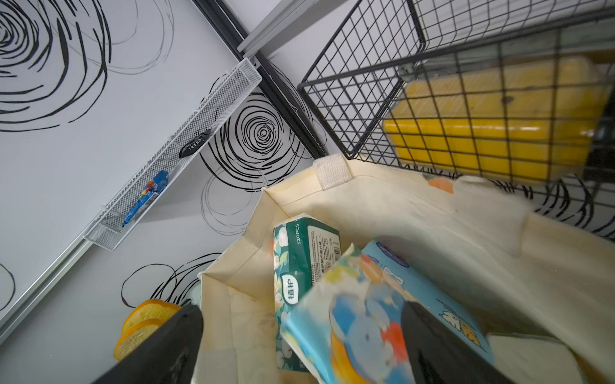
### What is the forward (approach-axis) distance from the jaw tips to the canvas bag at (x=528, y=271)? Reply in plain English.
Roughly 3.0 centimeters.

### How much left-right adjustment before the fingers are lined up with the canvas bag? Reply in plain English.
Estimate: 13.0 centimeters to the right.

